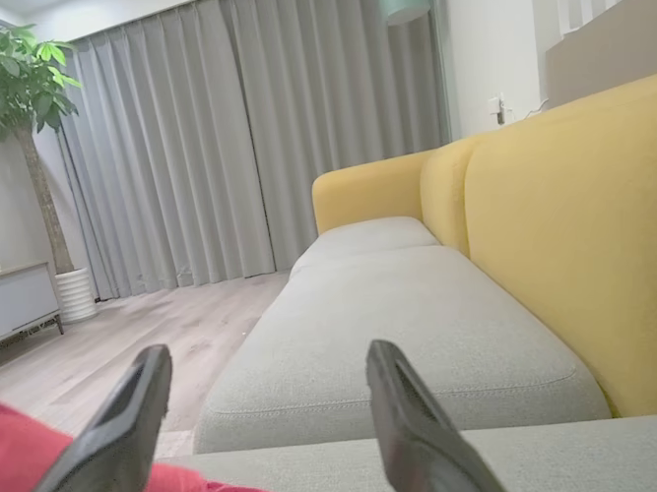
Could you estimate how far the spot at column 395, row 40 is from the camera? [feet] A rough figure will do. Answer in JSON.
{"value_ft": 12}

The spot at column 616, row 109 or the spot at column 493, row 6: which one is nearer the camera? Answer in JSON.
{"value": "spot at column 616, row 109"}

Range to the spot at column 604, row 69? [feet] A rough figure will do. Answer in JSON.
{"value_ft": 4}

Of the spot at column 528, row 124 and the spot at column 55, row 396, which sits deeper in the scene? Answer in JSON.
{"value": "spot at column 55, row 396"}

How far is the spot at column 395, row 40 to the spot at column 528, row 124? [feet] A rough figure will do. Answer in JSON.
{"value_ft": 9}

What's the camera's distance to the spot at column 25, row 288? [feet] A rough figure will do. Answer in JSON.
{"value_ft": 9}

